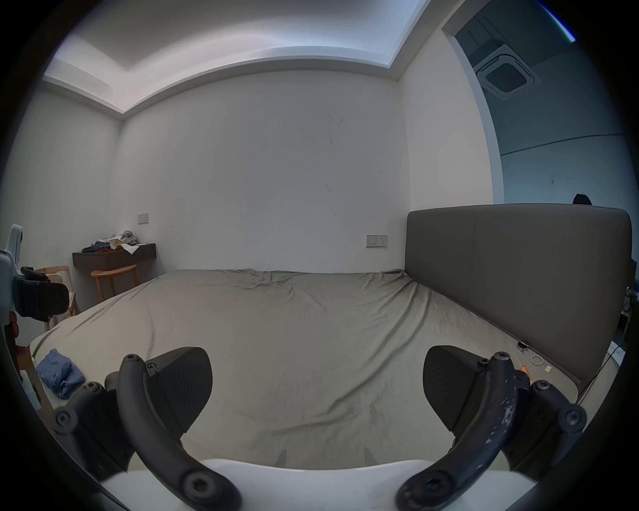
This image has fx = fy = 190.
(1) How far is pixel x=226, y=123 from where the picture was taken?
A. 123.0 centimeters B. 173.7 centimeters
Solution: A. 123.0 centimeters
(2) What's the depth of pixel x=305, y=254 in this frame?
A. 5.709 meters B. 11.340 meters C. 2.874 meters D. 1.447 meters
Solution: D. 1.447 meters
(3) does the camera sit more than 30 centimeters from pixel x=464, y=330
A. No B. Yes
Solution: B. Yes
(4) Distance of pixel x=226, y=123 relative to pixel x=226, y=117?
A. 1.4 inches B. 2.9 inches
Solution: B. 2.9 inches
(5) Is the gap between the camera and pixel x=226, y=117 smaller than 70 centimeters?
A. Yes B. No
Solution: B. No
